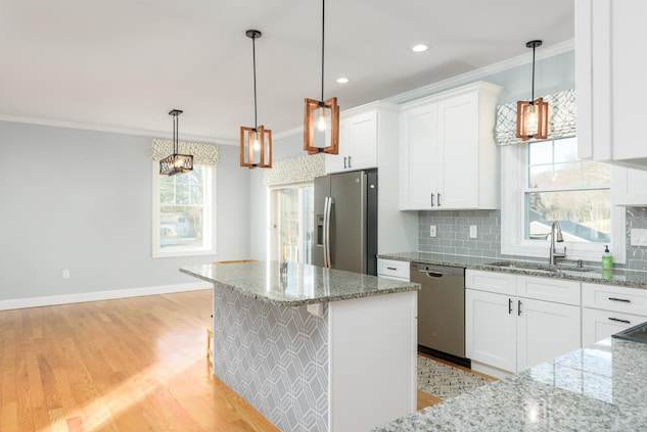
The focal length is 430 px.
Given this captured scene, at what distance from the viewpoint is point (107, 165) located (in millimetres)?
6377

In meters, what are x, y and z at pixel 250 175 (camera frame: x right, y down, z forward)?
(-1.31, -0.74, 7.72)

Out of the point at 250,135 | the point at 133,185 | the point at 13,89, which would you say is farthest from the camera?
the point at 133,185

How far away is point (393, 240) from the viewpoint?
430cm

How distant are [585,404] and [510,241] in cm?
306

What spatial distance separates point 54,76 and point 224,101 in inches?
66.3

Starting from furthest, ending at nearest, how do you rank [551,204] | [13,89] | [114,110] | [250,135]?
[114,110]
[13,89]
[551,204]
[250,135]

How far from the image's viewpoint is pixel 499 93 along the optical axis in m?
3.78

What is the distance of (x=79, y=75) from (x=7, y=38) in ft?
2.71

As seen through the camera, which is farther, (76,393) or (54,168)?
(54,168)

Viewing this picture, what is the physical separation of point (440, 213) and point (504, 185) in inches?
28.5

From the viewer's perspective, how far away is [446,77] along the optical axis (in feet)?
13.6

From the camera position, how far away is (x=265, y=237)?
725cm

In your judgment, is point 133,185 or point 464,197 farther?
point 133,185

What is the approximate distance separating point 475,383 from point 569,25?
267cm

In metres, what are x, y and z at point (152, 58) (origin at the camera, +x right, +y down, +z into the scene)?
(-1.47, -1.36, 3.68)

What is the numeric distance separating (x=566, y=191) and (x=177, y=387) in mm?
3426

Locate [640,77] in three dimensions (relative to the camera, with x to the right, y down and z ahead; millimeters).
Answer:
(319, -140, 429)

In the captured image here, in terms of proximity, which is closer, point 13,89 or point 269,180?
point 13,89

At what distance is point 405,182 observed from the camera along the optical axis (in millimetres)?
4300

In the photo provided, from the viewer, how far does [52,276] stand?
598cm

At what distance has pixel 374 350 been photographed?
2.27 m

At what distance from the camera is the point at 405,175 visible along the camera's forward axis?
430 centimetres
